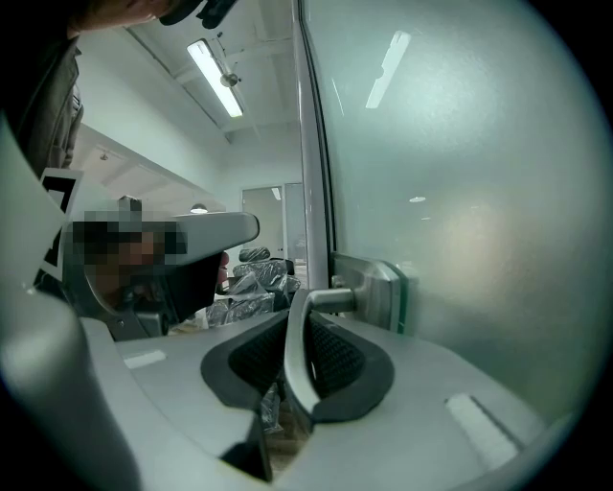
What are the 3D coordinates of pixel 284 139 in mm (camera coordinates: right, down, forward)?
(-480, -2303, 2857)

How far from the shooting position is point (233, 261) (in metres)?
2.87

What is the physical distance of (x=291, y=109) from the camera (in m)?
2.29

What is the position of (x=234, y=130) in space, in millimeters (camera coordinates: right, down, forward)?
(-1793, -2757, 2867)

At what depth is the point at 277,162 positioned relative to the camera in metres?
2.88

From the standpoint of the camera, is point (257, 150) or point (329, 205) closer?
point (329, 205)

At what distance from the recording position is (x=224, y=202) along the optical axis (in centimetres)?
294.3

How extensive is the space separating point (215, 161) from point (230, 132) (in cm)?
95.5

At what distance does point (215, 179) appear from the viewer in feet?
9.10

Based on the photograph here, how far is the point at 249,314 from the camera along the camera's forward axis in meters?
1.01

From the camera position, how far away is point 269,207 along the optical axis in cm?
295.2

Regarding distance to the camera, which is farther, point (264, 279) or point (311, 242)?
point (264, 279)

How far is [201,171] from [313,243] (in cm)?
324.6

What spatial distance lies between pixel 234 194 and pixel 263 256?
205.3cm

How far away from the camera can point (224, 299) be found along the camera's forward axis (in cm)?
106.7

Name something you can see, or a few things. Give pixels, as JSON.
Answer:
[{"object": "lever", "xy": [295, 346]}]

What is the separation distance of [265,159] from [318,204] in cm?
329.4

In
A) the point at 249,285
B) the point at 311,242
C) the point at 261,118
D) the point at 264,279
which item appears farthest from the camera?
the point at 261,118
